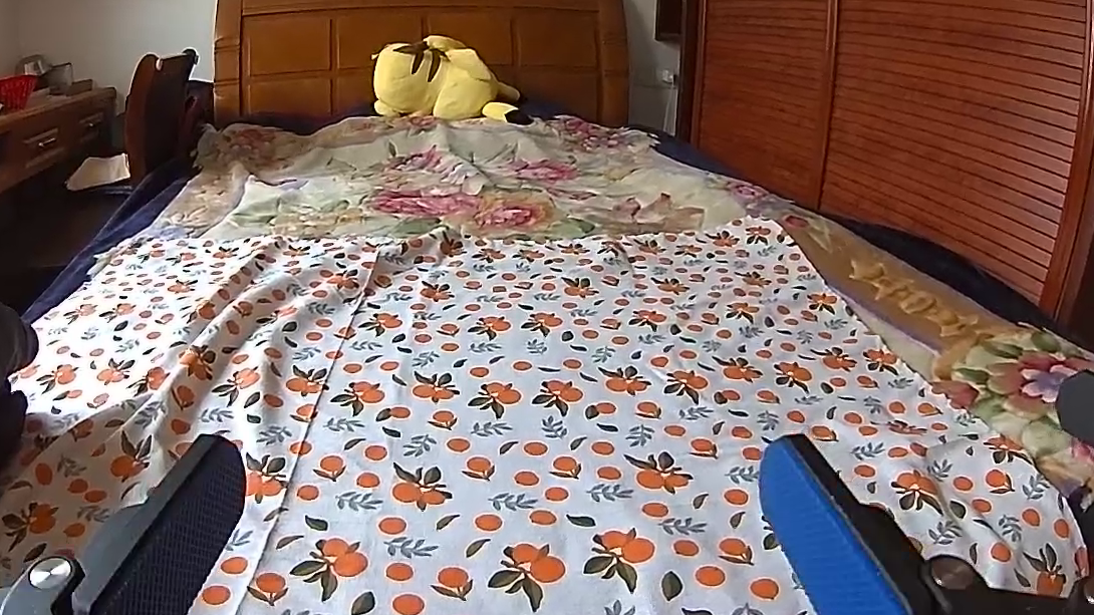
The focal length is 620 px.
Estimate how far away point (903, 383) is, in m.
0.598
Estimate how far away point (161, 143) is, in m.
1.392
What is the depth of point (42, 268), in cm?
110.9
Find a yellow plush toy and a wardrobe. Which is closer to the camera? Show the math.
Yellow plush toy: pixel (441, 78), depth ≈ 191.7 cm
Wardrobe: pixel (936, 11), depth ≈ 86.7 cm
Comparison: 86.7 < 191.7
Answer: wardrobe
